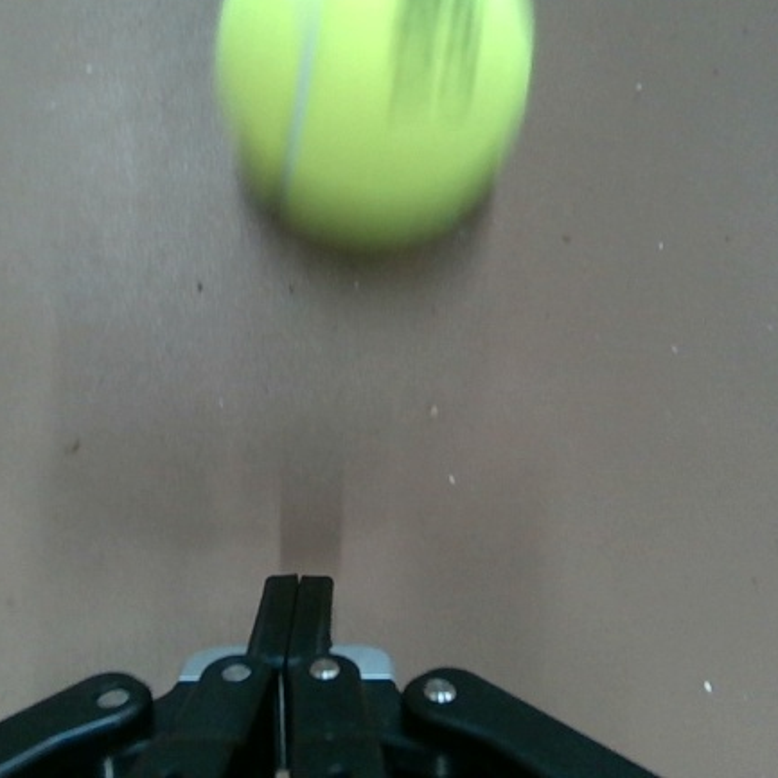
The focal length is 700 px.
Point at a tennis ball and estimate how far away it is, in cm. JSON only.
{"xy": [376, 33], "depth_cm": 14.1}
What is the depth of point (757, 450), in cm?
20.0
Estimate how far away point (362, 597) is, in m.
0.182
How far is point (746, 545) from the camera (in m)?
0.198
